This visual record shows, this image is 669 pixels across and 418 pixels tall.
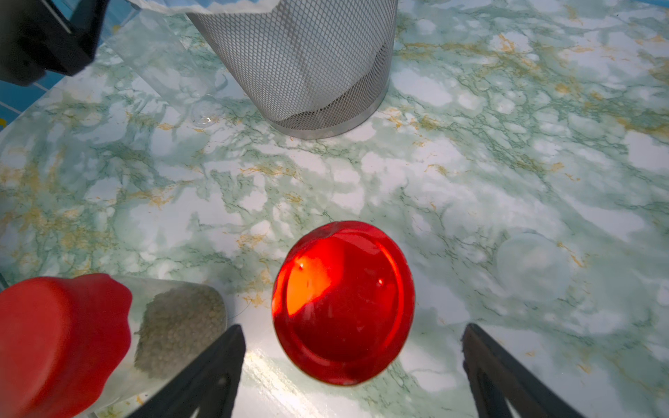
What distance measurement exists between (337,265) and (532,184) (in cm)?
25.1

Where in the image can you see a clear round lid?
(532,267)

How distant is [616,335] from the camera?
0.194 meters

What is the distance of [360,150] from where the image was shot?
28.2 centimetres

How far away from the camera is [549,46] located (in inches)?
12.22

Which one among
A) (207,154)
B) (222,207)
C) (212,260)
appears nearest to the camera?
(212,260)

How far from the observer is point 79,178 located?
12.19 inches

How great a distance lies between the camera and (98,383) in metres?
0.119

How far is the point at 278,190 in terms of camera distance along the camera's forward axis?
274mm

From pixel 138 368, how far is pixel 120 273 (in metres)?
0.173

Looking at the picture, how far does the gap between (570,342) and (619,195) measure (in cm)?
15.1

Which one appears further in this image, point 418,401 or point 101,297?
point 418,401

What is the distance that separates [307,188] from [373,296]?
0.190m

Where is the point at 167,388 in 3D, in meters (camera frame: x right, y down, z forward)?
(-0.048, 0.045, 0.062)

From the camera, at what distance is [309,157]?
0.936 ft

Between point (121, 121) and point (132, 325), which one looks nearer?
point (132, 325)

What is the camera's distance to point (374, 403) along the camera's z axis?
196 millimetres

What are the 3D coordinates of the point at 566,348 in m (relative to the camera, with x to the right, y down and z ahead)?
(0.182, 0.113, 0.195)
